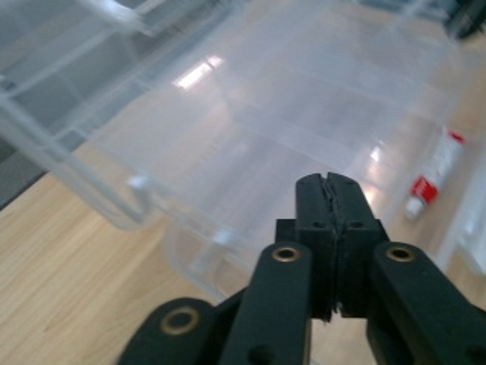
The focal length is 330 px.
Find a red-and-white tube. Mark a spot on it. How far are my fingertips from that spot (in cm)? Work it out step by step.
Where the fingertips would meet: pixel (318, 204), depth ≈ 11.4 cm
Red-and-white tube: pixel (438, 166), depth ≈ 35.5 cm
Forward = object depth - fingertip depth = 35.5 - 11.4 = 24.1 cm
Right of the fingertips ≈ 15.0 cm
Down from the fingertips ≈ -2.5 cm
Straight-line distance = √(forward² + right² + down²) = √(24.1² + 15.0² + (-2.5)²) = 28.5 cm
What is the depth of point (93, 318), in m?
0.320
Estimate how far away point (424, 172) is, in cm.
35.2
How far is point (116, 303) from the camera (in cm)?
32.7
